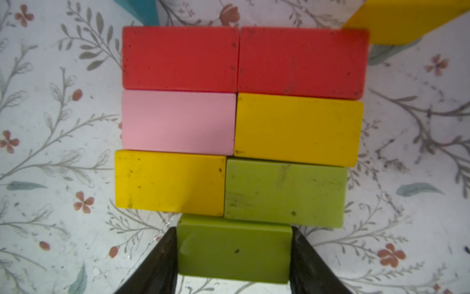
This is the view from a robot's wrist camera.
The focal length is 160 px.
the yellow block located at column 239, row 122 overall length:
60 millimetres.
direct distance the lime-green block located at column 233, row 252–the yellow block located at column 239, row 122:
63 millimetres.
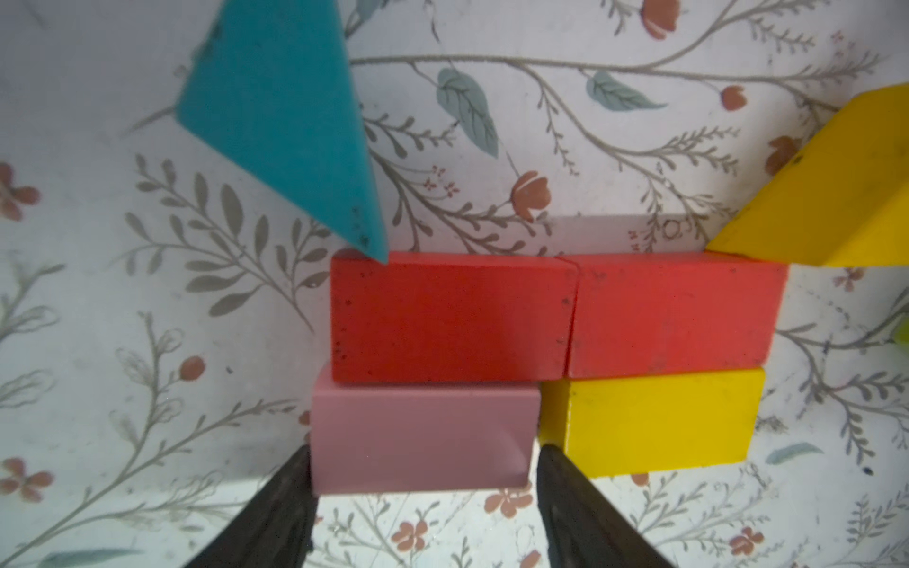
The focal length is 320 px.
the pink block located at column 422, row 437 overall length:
57 millimetres.
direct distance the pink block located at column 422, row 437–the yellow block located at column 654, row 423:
69 millimetres.
